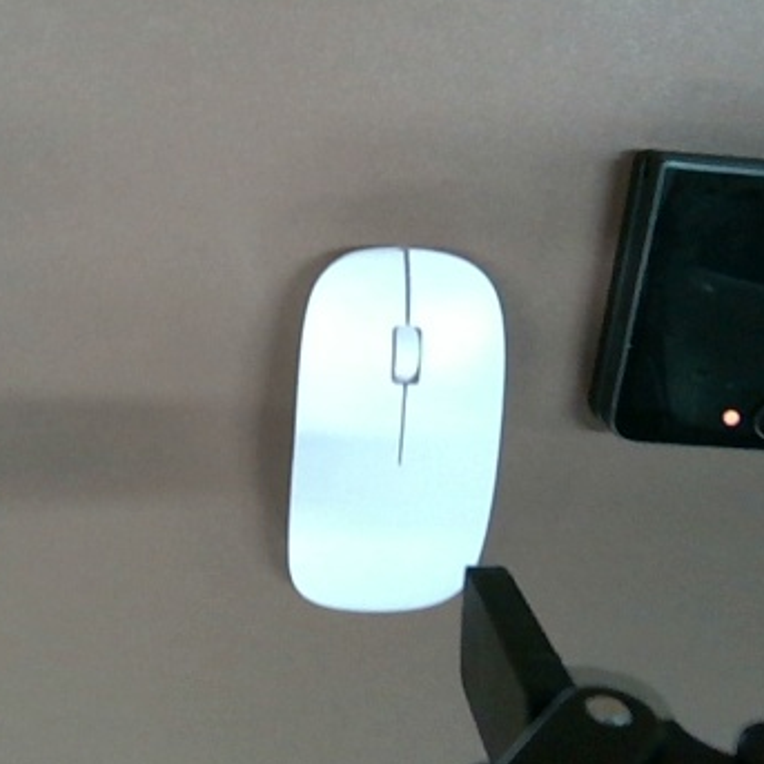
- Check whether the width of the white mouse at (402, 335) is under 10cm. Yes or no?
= Yes
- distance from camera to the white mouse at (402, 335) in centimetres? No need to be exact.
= 23
